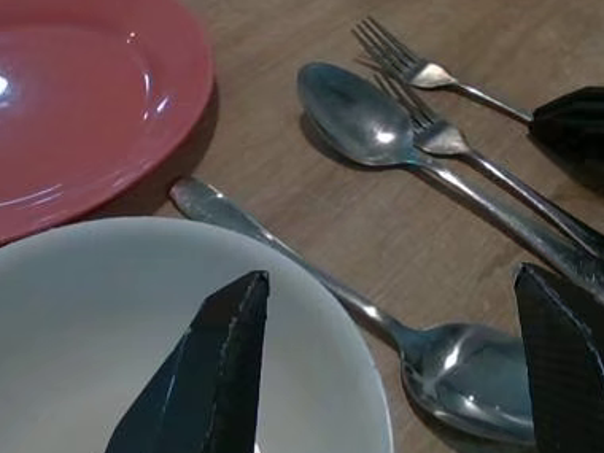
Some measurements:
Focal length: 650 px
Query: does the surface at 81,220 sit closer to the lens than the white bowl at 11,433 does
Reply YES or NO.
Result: NO
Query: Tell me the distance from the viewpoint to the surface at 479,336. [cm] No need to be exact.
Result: approximately 22 cm
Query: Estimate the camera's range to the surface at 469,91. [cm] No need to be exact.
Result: approximately 31 cm
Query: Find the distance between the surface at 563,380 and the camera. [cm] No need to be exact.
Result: approximately 9 cm
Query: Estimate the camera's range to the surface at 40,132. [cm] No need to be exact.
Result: approximately 29 cm
